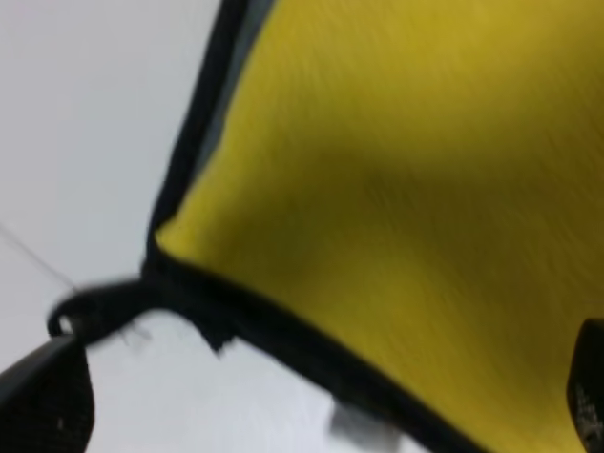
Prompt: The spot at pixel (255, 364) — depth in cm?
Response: 19.9

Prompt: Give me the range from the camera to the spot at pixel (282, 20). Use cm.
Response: 17.9

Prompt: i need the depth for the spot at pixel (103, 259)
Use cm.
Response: 20.8

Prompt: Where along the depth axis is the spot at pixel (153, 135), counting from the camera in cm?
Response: 19.7

